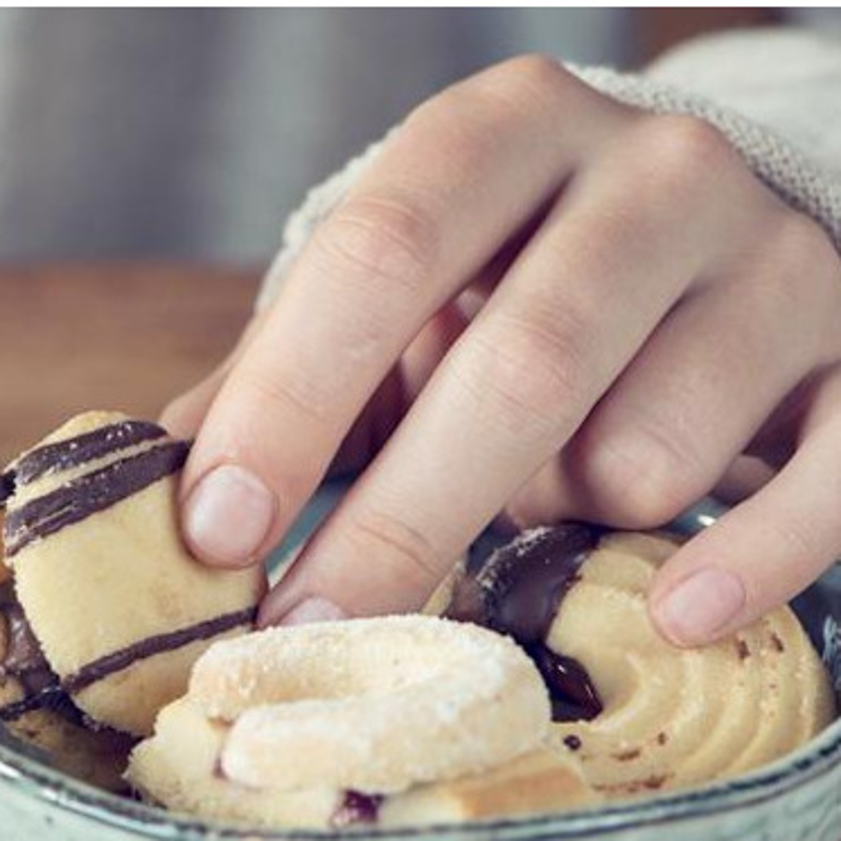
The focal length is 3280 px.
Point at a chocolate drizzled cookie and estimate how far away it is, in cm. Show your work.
Position in the image: (89, 594)
Edges: (75, 769), (98, 413)
Apparent size = √((98 − 75)² + (769 − 413)²) = 357 px
True size ≈ 4.3 cm
Depth = focal length × true size / apparent size = 3280 × 4.3 / 357 = 39.5 cm
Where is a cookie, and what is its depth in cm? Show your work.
Position in the image: (359, 729)
Edges: (134, 751), (549, 724)
Apparent size = √((549 − 134)² + (751 − 724)²) = 416 px
True size ≈ 4.5 cm
Depth = focal length × true size / apparent size = 3280 × 4.5 / 416 = 35.5 cm
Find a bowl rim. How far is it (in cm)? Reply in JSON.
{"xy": [427, 835], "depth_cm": 34.5}
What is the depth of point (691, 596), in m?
0.40
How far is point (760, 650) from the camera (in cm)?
39.6
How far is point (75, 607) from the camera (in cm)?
38.7
